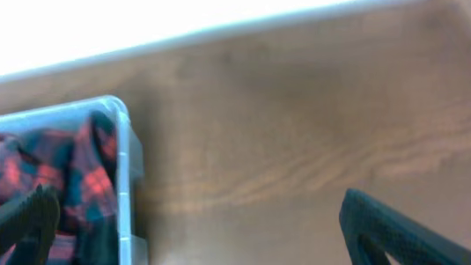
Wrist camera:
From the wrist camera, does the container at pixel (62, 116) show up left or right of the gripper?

left

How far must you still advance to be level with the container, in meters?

0.290

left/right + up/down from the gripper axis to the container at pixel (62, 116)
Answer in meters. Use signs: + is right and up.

[-0.198, -0.112]

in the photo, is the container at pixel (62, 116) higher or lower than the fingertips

higher

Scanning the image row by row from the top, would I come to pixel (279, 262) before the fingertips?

no

